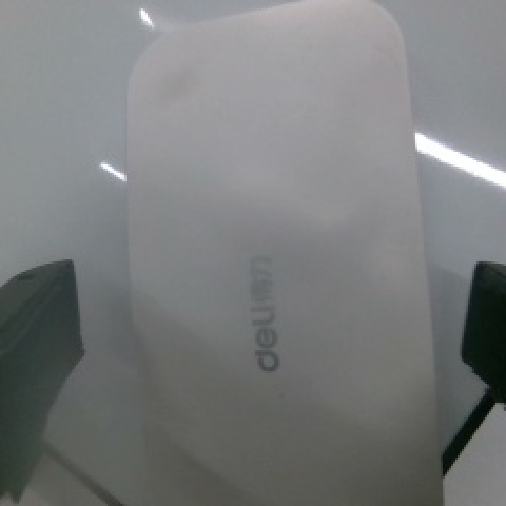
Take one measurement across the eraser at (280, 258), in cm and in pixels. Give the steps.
Physical size ≈ 7.2 cm
Edges: (129, 268), (423, 249)
Size in the image = √((423 - 129)² + (268 - 249)²) = 295 px
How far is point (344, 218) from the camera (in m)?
0.11
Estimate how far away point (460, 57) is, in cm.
11.1
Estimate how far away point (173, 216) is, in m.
0.12
